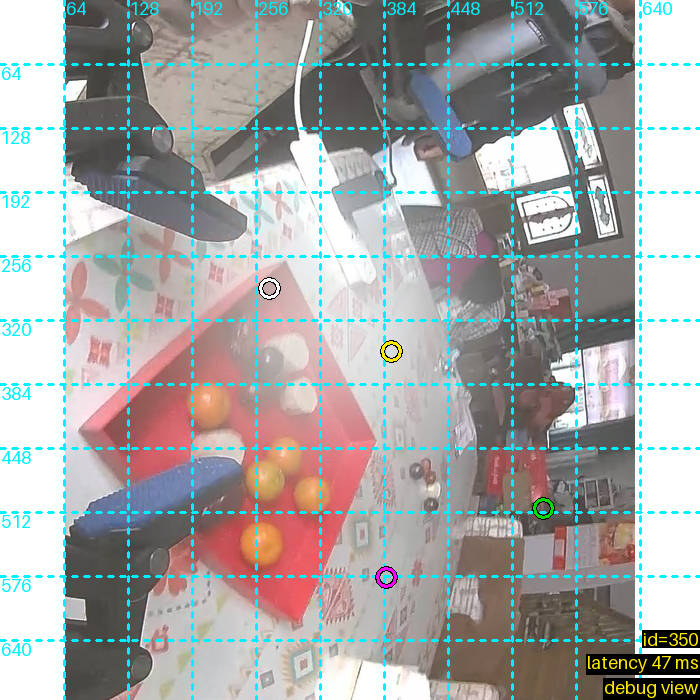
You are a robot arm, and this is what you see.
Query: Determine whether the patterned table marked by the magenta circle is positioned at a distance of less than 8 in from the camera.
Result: No.
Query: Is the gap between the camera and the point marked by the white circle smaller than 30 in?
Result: Yes.
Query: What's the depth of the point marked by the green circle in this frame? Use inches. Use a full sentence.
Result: Measured from the camera, the point marked by the green circle is 101.2 in away.
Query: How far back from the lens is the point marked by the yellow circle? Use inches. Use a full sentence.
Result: The estimated depth of the point marked by the yellow circle from the camera is 25.0 in.
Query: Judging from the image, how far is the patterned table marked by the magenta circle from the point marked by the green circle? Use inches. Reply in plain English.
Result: Straight-line distance, the patterned table marked by the magenta circle to the point marked by the green circle: 105.7 in.
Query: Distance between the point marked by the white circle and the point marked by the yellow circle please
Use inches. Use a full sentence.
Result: The estimated distance from the point marked by the yellow circle to the point marked by the white circle is 12.0 in.
